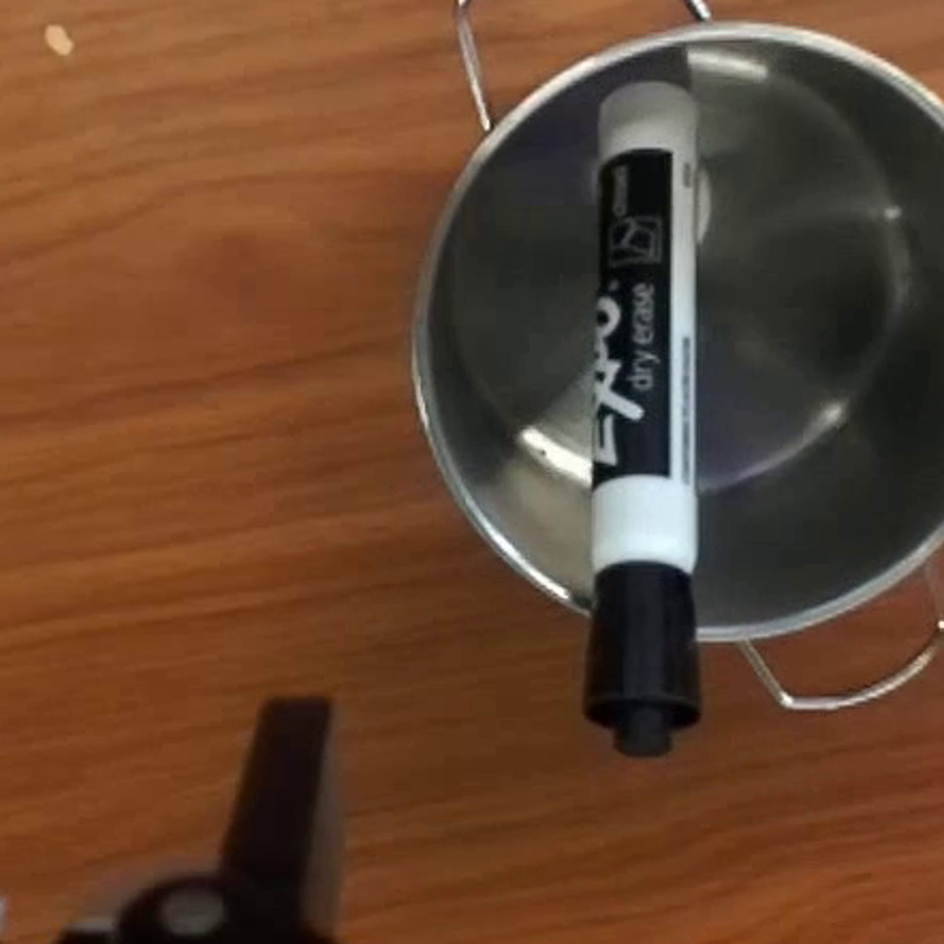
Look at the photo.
Input: Suppose the picture is reflected across a vertical line. Would the grey metal cup then sit to the right or left of the black cap at (641, 695)?
Output: left
Input: If the grey metal cup and the black cap at (641, 695) were swept leftward together in the camera's view, which of the black cap at (641, 695) or the grey metal cup would be at the back, liable to be bumped from behind?
Output: the grey metal cup
Input: With a gradient filter shading the upper part of the frame, which of the black cap at (641, 695) or the grey metal cup receives heavier shading?
Output: the grey metal cup
Input: If the photo is trimmed a little at a time from the top, which of the grey metal cup or the black cap at (641, 695) gets cut off first?
Output: the grey metal cup
